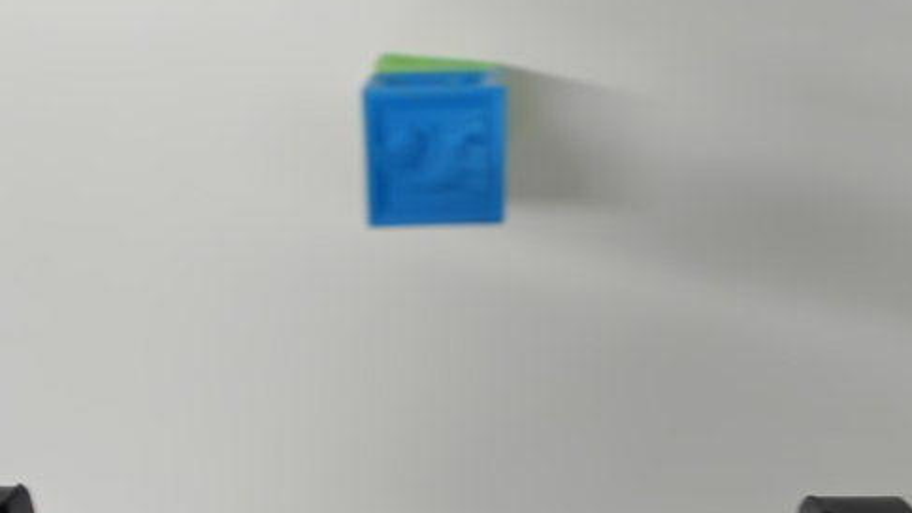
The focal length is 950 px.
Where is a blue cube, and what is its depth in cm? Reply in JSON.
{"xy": [434, 125], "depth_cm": 35.9}
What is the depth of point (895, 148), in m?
0.455
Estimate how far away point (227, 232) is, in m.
0.470
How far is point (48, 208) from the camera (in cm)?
46.8
